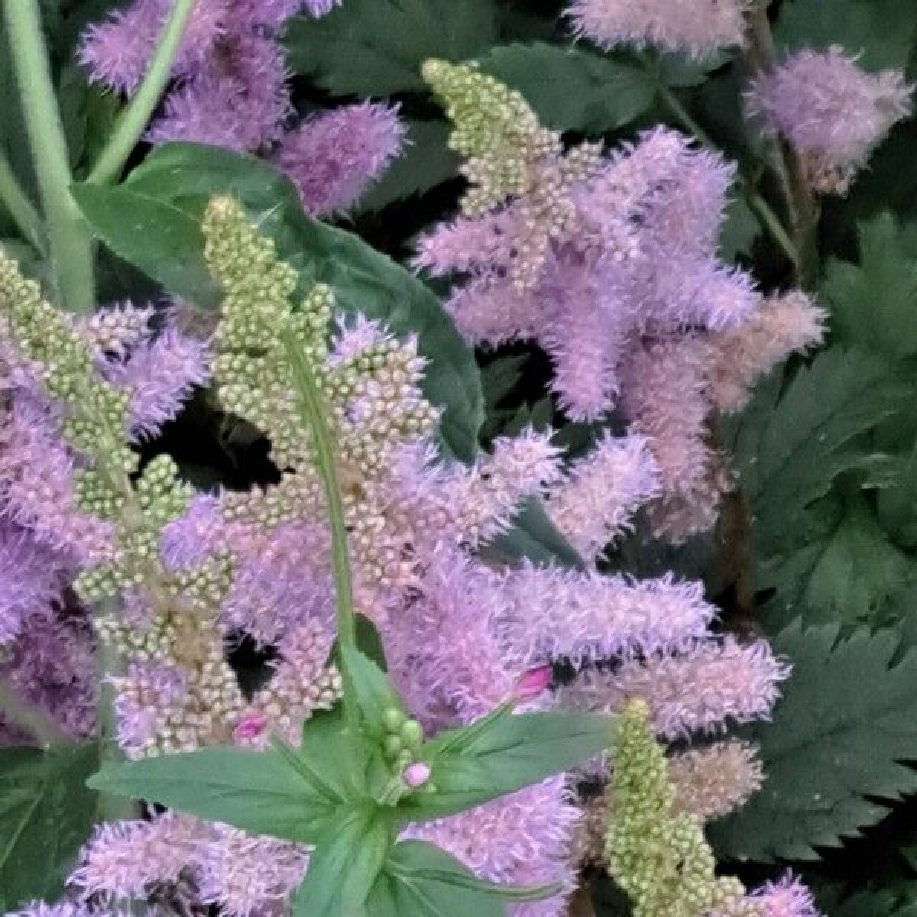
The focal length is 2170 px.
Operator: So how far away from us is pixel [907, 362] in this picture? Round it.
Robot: About 48 centimetres.
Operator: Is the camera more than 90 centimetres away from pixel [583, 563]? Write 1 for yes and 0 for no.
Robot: 0
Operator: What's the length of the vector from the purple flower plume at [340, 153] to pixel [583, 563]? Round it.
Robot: About 10 centimetres, straight-line.
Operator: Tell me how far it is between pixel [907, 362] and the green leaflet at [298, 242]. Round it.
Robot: ~15 centimetres
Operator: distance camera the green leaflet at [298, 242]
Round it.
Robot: The depth is 40 centimetres.
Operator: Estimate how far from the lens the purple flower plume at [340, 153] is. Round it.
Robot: 43 centimetres, roughly.
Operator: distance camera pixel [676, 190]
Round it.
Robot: That's 40 centimetres.
